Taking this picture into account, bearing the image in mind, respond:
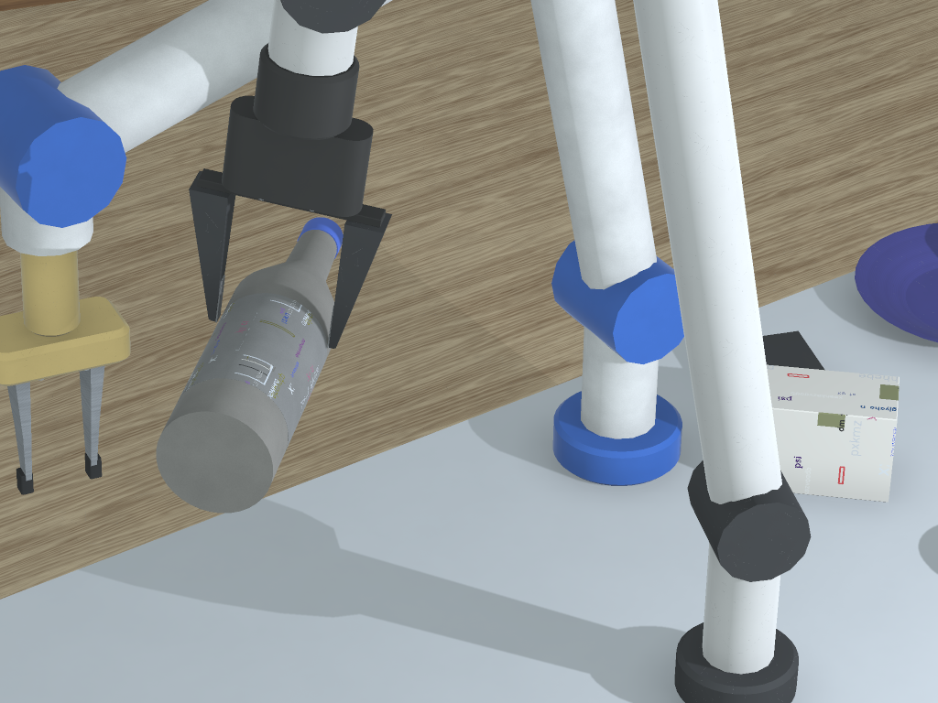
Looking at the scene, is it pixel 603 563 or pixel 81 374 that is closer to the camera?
pixel 81 374

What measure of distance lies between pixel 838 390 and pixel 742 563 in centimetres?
35.0

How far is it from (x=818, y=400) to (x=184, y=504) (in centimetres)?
134.9

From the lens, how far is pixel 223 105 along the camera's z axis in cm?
446.7

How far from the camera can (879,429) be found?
94.31 inches

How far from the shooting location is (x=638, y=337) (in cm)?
237.4

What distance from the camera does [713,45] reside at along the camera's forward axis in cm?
189.8

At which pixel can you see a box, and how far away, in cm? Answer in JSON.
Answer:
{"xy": [834, 431], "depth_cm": 240.3}

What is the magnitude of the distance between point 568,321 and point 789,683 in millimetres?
1793

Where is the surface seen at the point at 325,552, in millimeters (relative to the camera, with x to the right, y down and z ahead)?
(-116, 162, 2367)

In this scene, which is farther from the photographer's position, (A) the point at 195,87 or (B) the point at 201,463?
(A) the point at 195,87

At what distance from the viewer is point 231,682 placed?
87.67 inches

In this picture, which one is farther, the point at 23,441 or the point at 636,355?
the point at 636,355

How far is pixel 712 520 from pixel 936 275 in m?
0.697

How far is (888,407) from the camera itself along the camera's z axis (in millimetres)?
2403

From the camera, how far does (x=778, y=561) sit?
212.1 cm

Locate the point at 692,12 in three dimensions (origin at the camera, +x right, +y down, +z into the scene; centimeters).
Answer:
(14.3, -21.7, 187.6)

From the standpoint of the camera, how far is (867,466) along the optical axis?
2.416m
